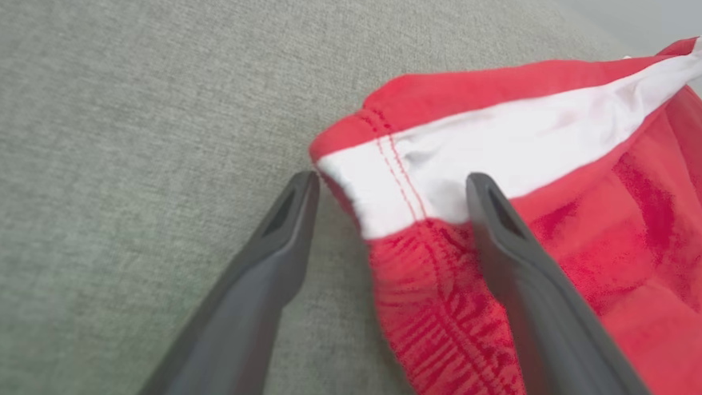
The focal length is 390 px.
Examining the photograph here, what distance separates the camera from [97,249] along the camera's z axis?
0.356ft

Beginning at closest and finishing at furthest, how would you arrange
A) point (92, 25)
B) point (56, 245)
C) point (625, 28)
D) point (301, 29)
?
point (56, 245)
point (92, 25)
point (301, 29)
point (625, 28)

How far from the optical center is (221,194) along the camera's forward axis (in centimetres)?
12.4

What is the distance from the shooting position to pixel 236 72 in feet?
0.464

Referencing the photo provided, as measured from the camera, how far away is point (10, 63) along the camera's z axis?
117 millimetres

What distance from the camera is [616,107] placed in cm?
17.8

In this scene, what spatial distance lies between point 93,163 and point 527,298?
11.5 cm

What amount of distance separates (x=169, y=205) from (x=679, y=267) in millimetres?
212

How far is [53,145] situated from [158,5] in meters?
0.062

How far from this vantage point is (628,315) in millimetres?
140

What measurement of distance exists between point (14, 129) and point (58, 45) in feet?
0.100

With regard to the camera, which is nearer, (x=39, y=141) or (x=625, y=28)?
(x=39, y=141)

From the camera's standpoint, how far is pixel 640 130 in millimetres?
187

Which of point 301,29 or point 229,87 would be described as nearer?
point 229,87

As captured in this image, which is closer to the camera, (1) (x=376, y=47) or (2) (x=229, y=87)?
(2) (x=229, y=87)

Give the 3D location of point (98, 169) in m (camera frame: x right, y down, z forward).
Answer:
(-0.069, -0.008, 0.115)

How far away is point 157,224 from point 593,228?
16.3 centimetres

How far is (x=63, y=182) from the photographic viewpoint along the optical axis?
0.111 meters

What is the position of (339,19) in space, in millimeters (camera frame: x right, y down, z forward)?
(-6, -80, 172)

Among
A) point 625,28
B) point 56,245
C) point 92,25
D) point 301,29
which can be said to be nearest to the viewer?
point 56,245

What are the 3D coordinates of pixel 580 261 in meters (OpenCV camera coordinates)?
(0.094, 0.027, 0.152)

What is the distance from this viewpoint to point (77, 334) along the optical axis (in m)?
0.102

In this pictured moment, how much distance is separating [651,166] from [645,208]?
0.95 inches
